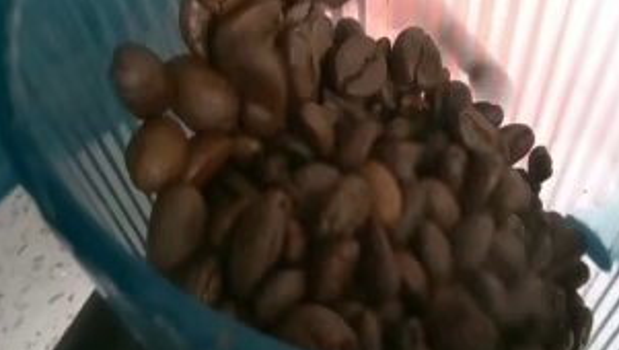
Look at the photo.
Between the surface at (356,9) and the surface at (373,260), which is nearer the lens? Answer: The surface at (373,260)
I want to know how far the surface at (161,1) is from the camera. Use inches. Answer: 4.3 in
How far off is the surface at (492,233) from whoever took this picture? Use inches. Answer: 4.2 in
What distance is the surface at (471,60) from the camera at? Use inches. Answer: 5.4 in
Is the surface at (605,97) out past 2.2 in from the camera? Return a boolean. Answer: True
